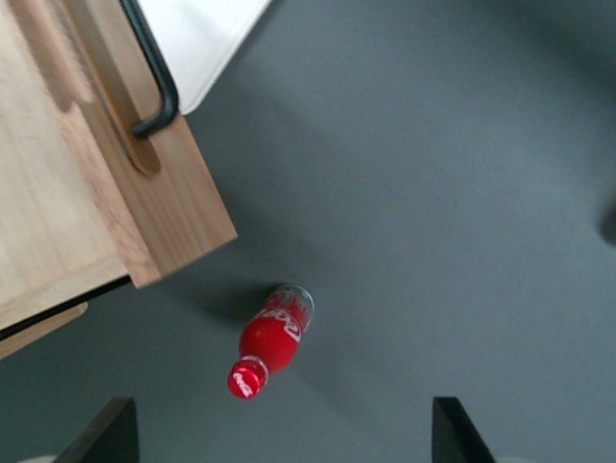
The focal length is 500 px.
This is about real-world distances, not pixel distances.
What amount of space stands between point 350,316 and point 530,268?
199 mm

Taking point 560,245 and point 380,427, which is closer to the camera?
point 560,245

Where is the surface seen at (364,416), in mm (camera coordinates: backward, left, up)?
(-583, -66, -216)

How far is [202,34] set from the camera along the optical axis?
20.76 inches

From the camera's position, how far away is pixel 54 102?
0.241m

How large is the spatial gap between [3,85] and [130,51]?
14.0cm

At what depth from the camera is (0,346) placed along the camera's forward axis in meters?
0.464

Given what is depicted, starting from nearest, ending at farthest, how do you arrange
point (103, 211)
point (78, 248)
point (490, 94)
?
point (103, 211) < point (78, 248) < point (490, 94)

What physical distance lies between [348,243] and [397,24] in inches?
9.05

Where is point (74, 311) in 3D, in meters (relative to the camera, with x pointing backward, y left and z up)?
(-0.586, 0.273, -0.093)

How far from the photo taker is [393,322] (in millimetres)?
558

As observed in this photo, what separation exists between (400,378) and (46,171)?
41.7 cm

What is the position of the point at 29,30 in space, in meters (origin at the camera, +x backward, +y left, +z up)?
(-0.243, 0.135, 0.097)

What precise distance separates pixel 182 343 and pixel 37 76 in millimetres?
413

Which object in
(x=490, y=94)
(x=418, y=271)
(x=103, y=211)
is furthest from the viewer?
(x=418, y=271)

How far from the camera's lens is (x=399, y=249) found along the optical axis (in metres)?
0.543

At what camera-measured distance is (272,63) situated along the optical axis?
20.66 inches

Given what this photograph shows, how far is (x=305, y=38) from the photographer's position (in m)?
0.516

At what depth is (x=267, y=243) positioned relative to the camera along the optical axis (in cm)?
56.1

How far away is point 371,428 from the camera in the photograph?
58.4 cm

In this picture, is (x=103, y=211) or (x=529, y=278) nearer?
(x=103, y=211)

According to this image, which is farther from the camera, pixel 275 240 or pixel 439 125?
pixel 275 240

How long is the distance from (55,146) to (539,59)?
442 mm
